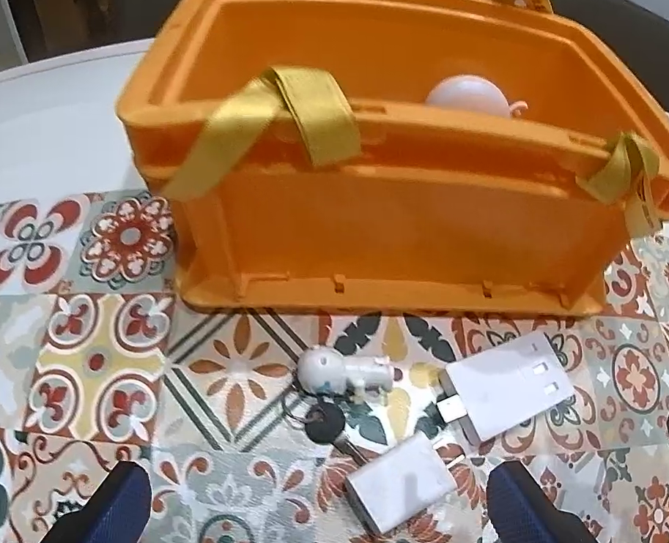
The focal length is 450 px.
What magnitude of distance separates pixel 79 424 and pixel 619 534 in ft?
1.11

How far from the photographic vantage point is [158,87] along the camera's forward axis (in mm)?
178

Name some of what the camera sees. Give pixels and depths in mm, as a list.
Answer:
- small white charger (401, 494): 195 mm
- black key (324, 428): 231 mm
- white figure keychain (343, 373): 230 mm
- flat white adapter (508, 391): 238 mm
- pale round toy (467, 95): 309 mm
- orange crate (398, 227): 228 mm

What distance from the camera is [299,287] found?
26.8 cm

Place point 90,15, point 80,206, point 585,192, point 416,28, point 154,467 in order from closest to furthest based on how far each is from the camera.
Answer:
point 585,192 → point 154,467 → point 416,28 → point 80,206 → point 90,15

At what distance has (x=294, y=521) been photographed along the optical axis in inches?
8.02

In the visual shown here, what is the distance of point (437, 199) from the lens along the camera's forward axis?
20.5cm

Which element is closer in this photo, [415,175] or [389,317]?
[415,175]

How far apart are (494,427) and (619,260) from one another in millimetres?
214

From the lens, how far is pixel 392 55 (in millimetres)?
309

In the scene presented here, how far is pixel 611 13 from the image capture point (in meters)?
0.48

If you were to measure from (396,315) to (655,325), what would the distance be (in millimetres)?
223

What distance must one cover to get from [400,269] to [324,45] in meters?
0.17

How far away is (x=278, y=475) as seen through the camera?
218 millimetres

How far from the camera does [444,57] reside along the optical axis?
308 millimetres

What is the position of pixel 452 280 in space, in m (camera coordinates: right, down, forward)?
(0.073, 0.004, 0.273)

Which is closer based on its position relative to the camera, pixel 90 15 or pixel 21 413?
pixel 21 413

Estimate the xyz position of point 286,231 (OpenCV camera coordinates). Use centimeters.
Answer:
(-2.5, -2.1, 23.0)
